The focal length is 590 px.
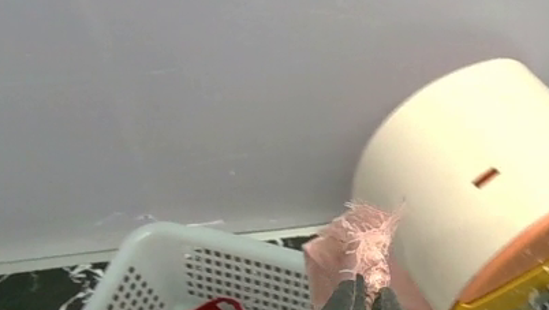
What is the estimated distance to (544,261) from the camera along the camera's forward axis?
1.533 feet

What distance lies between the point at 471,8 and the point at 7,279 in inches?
22.15

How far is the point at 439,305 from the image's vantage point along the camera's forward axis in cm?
48.0

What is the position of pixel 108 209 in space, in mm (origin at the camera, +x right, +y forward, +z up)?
(-177, 680, -62)

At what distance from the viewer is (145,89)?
21.99 inches

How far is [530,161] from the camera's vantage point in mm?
450

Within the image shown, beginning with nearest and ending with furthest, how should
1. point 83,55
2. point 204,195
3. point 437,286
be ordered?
1. point 437,286
2. point 83,55
3. point 204,195

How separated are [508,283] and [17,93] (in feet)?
1.467

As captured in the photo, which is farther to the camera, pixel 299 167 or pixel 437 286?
pixel 299 167

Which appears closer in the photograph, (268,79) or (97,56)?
(97,56)

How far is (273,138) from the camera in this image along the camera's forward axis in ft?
2.044

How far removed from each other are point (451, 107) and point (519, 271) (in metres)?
0.152

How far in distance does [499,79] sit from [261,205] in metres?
0.313

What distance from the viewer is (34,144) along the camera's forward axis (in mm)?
596

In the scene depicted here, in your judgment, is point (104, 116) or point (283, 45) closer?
point (283, 45)

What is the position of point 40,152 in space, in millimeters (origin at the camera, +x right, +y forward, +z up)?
(-217, 605, 0)

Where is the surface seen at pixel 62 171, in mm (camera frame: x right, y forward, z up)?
(-205, 627, -19)

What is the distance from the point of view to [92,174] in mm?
634

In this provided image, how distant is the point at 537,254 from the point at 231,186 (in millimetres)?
344

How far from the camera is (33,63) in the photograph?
1.736 ft

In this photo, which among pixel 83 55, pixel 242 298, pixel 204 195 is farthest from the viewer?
pixel 204 195

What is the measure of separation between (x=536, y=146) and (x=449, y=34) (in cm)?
14.2

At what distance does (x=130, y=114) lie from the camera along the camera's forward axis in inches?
22.81
